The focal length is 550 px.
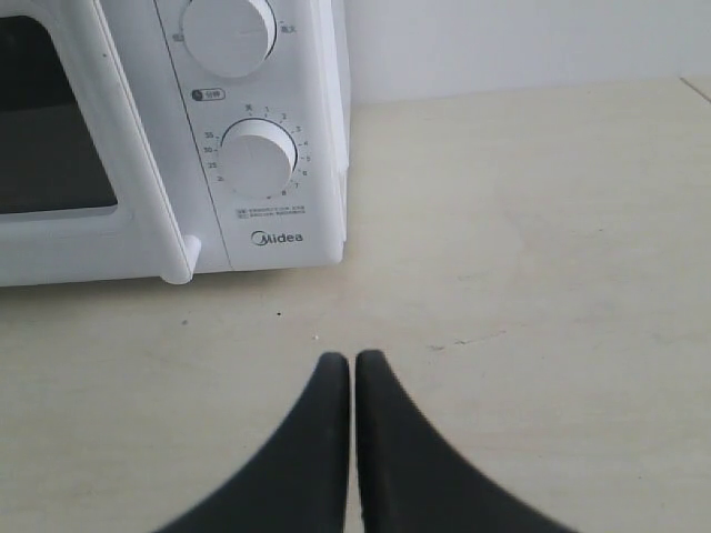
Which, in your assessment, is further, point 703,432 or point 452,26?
point 452,26

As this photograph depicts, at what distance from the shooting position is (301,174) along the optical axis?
34.7 centimetres

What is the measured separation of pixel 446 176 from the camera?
0.527 m

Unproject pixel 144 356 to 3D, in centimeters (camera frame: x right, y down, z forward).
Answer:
(-14.0, 7.5, 36.9)

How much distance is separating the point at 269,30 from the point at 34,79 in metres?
0.146

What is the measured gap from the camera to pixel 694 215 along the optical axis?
44.2cm

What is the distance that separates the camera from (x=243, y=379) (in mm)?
346

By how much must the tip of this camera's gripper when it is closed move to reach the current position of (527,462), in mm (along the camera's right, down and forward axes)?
(91, 81, 166)

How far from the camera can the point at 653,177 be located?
19.46 inches

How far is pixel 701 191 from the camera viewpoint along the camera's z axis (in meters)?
0.469

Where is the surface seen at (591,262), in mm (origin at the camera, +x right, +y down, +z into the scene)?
(176, 13, 407)

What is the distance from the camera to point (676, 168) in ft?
1.651

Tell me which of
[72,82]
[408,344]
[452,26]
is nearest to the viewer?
[72,82]

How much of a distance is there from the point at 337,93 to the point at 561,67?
38.9 centimetres

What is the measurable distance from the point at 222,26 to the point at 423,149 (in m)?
0.327

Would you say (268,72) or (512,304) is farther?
(512,304)

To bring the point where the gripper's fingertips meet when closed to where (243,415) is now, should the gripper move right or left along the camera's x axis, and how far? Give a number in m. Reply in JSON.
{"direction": "left", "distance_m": 0.064}

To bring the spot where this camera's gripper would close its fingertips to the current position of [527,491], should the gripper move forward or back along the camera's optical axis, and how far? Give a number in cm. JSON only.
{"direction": "forward", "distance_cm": 15.4}

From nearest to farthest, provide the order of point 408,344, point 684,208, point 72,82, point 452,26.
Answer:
point 72,82, point 408,344, point 684,208, point 452,26

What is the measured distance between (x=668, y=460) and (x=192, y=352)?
11.18 inches

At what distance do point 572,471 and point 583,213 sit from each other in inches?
9.48

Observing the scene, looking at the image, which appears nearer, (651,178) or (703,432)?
(703,432)

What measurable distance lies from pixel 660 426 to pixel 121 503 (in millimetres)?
287

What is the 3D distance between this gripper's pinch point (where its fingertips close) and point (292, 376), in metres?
0.232

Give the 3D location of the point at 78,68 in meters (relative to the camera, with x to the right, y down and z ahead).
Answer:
(-0.138, -0.088, 0.277)

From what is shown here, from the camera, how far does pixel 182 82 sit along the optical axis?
1.025 feet

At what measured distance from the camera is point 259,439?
0.311 metres
